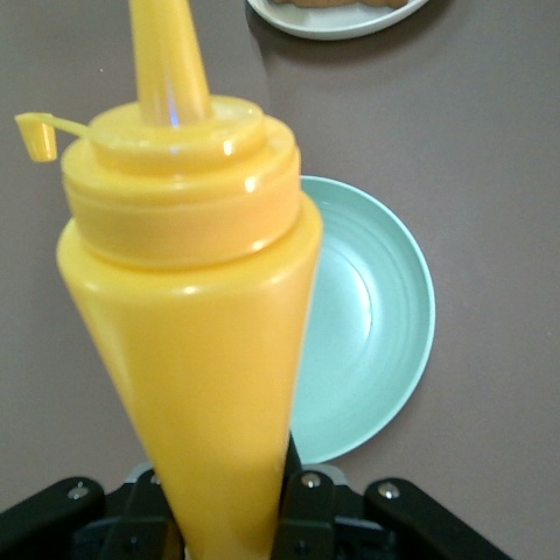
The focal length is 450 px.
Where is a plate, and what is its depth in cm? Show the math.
Location: (372, 315)
Endpoints: (360, 443), (371, 197)
Apparent span = √((371 − 360)² + (443 − 197)²) = 246 px
Physical span ≈ 15.8 cm
Depth = focal length × physical span ÷ apparent span = 450 × 15.8 ÷ 246 = 28.9 cm
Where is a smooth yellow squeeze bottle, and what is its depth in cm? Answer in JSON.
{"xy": [189, 245], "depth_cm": 6.2}
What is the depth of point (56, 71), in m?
0.47
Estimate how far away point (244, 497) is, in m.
0.10
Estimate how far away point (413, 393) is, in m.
0.28
